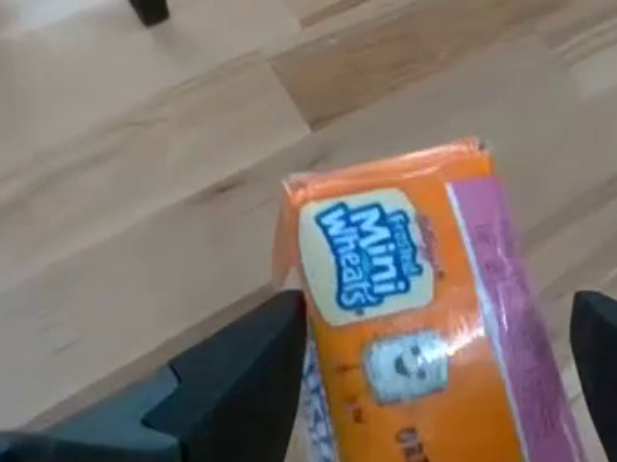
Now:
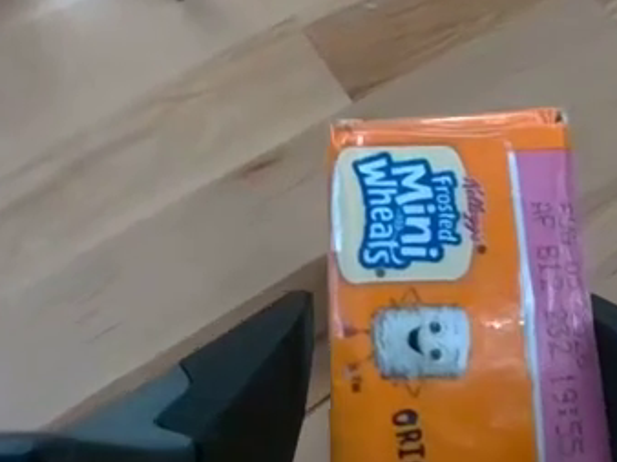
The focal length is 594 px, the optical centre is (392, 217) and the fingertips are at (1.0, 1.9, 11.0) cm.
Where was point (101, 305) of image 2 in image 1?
[62, 321]
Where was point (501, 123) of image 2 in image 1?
[436, 159]
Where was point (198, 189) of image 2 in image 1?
[161, 209]
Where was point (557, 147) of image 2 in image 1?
[485, 173]
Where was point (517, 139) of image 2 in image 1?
[451, 172]
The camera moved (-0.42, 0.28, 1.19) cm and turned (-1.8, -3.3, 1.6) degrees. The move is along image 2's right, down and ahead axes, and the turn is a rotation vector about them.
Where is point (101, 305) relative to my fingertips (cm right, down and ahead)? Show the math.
Match in image 1: (62, 321)
Lens distortion: small
Corrected for the turn = (62, 321) rotated by (1.8, 3.3, -1.6) degrees = (110, 307)
Disparity in x = 110 - 101 = 9 px, too small to triangulate
Estimated depth: about 19.8 cm
Right of the camera = (x - centre x) * depth / focal length = (101 - 392) * 19.8 / 594 = -9.7 cm
Down from the camera = (y - centre y) * depth / focal length = (305 - 217) * 19.8 / 594 = 2.9 cm
Offset = (right, down, depth) - fingertips = (-9.7, 2.9, 19.8) - (1.0, 1.9, 11.0) = (-10.7, 1.0, 8.8) cm
Between the fingers? no
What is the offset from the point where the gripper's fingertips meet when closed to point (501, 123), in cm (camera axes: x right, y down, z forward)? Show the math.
Match in image 1: (436, 159)
Lens distortion: small
Corrected for the turn = (436, 159) rotated by (1.8, 3.3, -1.6) degrees = (469, 138)
Disparity in x = 469 - 501 = -32 px
Pixels from centre = 469 - 392 = 77 px
Depth = (focal length * move right - pixels from centre * move ahead) / disparity = (594 * (-0.42) - 77 * 1.19) / (-32) = (-249.48 - 91.63) / (-32) = -341.11 / (-32) = 10.7 cm
Right of the camera = (x - centre x) * depth / focal length = (501 - 392) * 10.7 / 594 = 2.0 cm
Down from the camera = (y - centre y) * depth / focal length = (123 - 217) * 10.7 / 594 = -1.7 cm
Offset = (right, down, depth) - fingertips = (2.0, -1.7, 10.7) - (1.0, 1.9, 11.0) = (1.0, -3.6, -0.3) cm
Between the fingers? no
